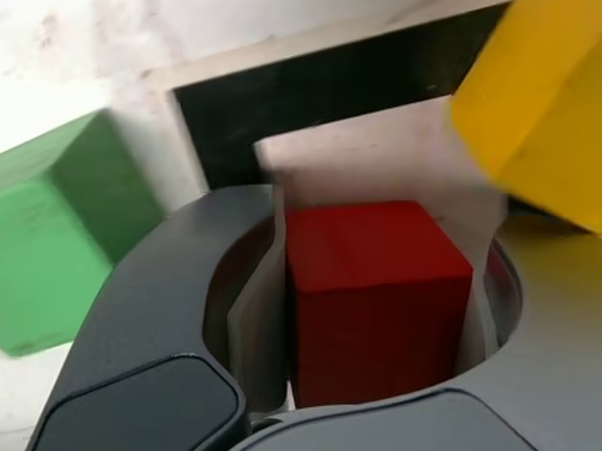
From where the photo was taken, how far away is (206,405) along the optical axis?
0.224 feet

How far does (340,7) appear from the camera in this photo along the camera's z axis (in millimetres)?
128

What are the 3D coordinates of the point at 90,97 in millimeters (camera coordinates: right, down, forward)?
(-53, -32, 138)

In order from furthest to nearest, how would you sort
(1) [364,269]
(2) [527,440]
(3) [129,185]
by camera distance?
(3) [129,185], (1) [364,269], (2) [527,440]

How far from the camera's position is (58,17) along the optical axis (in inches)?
5.04

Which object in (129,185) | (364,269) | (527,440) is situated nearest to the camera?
(527,440)

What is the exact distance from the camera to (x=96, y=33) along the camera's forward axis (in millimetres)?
130

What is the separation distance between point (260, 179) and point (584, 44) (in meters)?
0.081

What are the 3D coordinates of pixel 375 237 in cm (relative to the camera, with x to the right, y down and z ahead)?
(1.7, 0.3, 13.2)

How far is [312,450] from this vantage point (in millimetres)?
60

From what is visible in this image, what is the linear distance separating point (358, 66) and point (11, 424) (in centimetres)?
18.3

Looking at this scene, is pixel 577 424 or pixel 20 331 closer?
pixel 577 424

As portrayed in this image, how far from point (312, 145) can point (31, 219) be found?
70 millimetres

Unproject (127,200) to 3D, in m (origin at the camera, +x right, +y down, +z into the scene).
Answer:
(-0.044, -0.006, 0.136)

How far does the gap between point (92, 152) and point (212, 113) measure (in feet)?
0.104

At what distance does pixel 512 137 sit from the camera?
10.4 centimetres

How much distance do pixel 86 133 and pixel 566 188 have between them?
102mm

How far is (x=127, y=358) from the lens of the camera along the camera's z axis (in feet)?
0.249

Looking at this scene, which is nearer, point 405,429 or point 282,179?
point 405,429

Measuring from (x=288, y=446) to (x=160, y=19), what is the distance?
0.104 m

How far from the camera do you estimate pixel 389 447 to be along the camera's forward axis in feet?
0.196

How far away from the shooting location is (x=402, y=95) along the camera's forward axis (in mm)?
139
